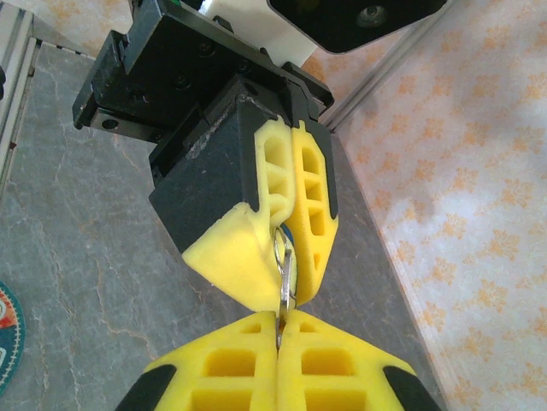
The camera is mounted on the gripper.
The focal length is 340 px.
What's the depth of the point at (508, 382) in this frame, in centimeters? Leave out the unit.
56.4
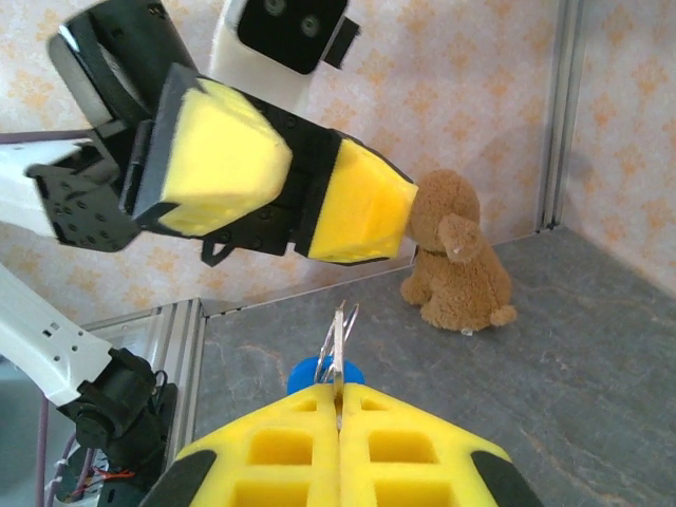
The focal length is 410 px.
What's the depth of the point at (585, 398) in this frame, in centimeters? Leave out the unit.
48.8
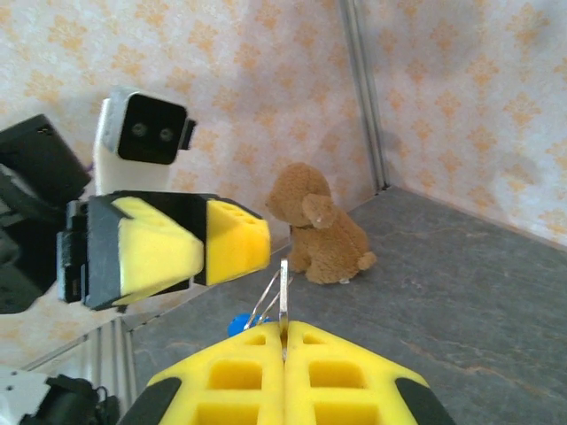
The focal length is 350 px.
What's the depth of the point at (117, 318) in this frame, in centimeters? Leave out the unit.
75.7
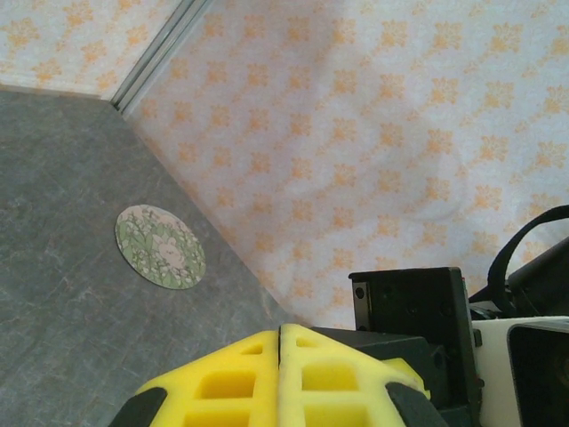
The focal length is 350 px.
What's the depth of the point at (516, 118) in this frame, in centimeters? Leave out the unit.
62.8
